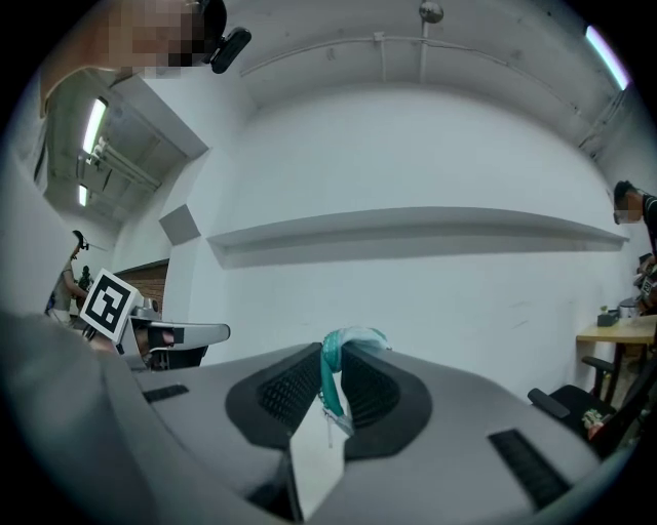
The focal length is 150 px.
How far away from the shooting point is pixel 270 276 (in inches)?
30.37

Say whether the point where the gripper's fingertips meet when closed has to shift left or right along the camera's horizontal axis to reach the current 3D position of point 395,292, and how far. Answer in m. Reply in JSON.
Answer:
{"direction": "right", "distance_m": 0.278}

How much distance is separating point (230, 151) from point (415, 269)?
61.03 inches

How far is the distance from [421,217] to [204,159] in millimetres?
1326

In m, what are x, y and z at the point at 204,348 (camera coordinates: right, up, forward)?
(-0.181, -0.118, 0.169)

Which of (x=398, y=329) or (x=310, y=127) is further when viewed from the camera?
(x=310, y=127)

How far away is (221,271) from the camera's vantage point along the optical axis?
0.855 meters

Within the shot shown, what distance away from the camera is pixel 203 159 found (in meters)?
0.739

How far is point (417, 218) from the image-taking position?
2.005ft

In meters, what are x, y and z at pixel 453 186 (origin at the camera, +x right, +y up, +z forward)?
(0.518, 0.339, 0.517)

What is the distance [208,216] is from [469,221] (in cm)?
141.7

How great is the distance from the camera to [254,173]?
2.610 feet

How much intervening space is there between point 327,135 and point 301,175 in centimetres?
34.2

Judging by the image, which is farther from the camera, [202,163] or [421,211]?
[202,163]

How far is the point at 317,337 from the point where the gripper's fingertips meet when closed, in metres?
0.599

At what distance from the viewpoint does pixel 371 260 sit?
67.9 centimetres

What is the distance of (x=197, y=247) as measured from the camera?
717 mm

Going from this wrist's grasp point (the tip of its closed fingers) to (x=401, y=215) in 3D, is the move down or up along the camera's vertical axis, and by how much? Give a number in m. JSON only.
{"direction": "up", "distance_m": 0.261}

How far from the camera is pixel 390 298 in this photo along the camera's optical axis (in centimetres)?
62.0

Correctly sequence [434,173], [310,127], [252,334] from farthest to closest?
1. [310,127]
2. [252,334]
3. [434,173]

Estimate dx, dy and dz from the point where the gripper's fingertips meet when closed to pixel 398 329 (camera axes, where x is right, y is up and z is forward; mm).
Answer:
(284, -211, 476)

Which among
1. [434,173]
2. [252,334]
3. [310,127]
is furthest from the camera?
[310,127]

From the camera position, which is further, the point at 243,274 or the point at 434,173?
the point at 243,274

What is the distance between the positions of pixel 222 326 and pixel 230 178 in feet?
3.564

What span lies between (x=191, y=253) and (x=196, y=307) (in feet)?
1.020

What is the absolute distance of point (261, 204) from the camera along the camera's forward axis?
0.703 meters

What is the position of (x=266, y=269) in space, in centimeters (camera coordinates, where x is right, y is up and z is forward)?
(-34.5, -1.9, 78.7)
